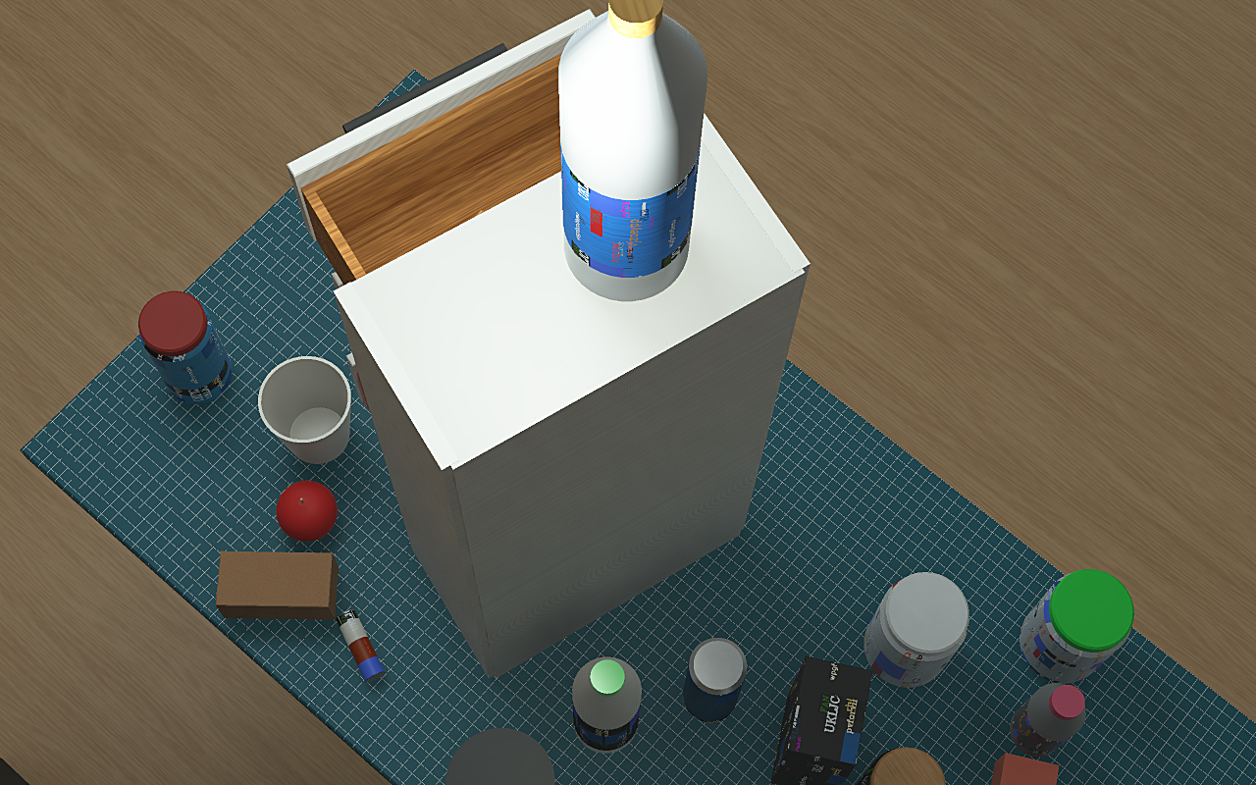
the can at pixel (x=713, y=679) camera depth: 1.74 m.
the jar at pixel (x=184, y=347) camera depth: 1.84 m.
the bottle at pixel (x=630, y=148) camera depth: 1.12 m.
point (x=486, y=214) camera depth: 1.35 m.
point (x=366, y=311) camera depth: 1.32 m.
point (x=928, y=549) camera depth: 1.93 m.
greater camera distance (point (x=425, y=550), point (x=338, y=205)): Point (x=425, y=550).
camera depth of point (x=91, y=429): 1.96 m.
